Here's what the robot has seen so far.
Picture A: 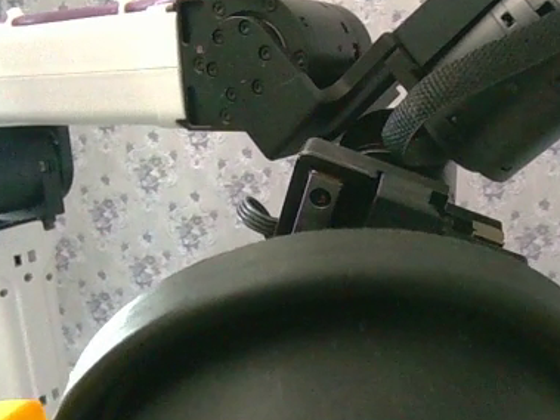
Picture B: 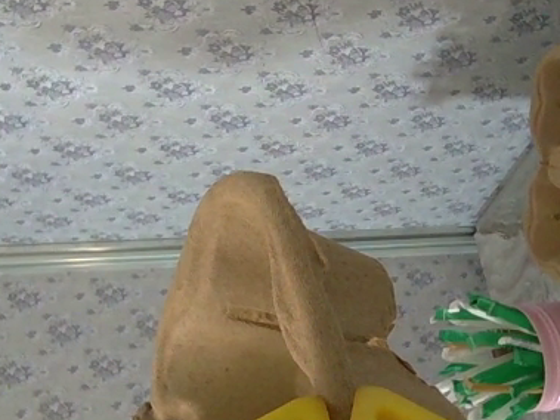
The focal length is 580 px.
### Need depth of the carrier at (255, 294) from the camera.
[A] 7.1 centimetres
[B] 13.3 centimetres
[B]

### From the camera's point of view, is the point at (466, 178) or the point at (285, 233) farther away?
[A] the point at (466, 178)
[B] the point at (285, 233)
[A]

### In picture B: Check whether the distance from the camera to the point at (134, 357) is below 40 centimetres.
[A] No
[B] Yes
[A]

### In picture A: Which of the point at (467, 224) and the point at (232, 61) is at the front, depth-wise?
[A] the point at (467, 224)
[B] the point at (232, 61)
[A]

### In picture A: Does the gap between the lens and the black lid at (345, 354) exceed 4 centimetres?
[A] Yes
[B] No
[A]

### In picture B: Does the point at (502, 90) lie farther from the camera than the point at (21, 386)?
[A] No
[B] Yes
[A]

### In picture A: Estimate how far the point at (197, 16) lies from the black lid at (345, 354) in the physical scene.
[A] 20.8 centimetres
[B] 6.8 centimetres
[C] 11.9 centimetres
[A]

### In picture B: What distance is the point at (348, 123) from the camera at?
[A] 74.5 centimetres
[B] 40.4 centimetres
[A]

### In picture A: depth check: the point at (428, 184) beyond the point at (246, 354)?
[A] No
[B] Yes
[B]

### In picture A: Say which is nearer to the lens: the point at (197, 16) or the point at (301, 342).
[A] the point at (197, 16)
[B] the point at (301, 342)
[B]

